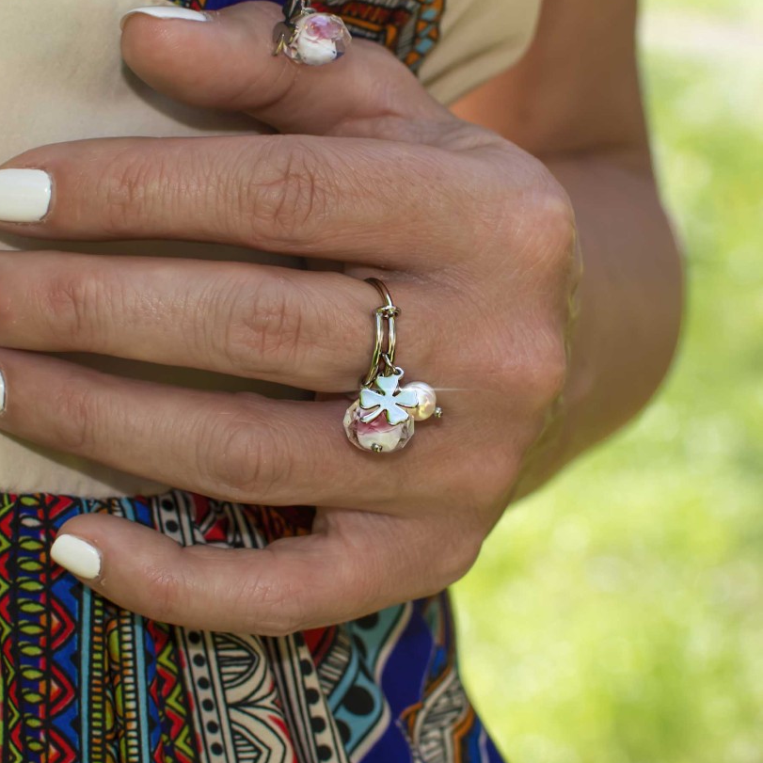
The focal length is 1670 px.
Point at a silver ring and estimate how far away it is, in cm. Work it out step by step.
Pixel: (385, 390)
Edges: (385, 285), (388, 453)
Span in the image = sqrt((388 - 385)^2 + (453 - 285)^2) = 168 px
True span: about 2.7 cm
Depth = focal length * true span / span in the image = 1670 * 2.7 / 168 = 26.8 cm
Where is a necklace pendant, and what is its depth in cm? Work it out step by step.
Pixel: (312, 38)
Edges: (275, 38), (350, 38)
Span in the image = 350 - 275 = 75 px
True span: about 1.2 cm
Depth = focal length * true span / span in the image = 1670 * 1.2 / 75 = 26.7 cm
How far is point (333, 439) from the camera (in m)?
0.272
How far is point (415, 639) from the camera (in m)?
0.328
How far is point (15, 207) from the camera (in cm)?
26.1
